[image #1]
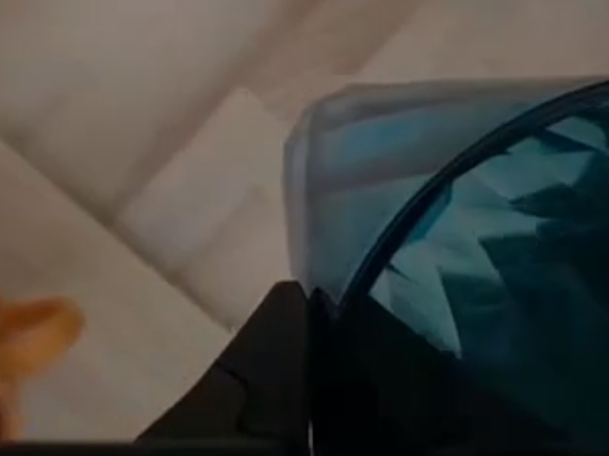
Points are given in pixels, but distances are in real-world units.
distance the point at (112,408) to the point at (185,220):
4.4 in
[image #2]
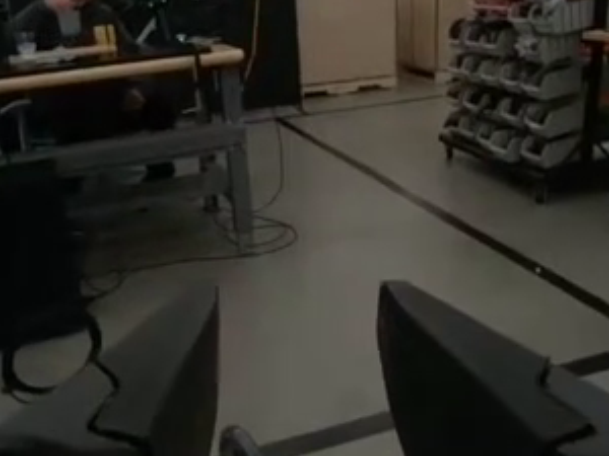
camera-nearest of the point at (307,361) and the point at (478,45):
the point at (307,361)
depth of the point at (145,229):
131.9 in
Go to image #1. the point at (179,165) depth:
14.5 in
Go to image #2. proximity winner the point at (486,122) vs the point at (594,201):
the point at (594,201)
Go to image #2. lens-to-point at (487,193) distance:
143.2 in
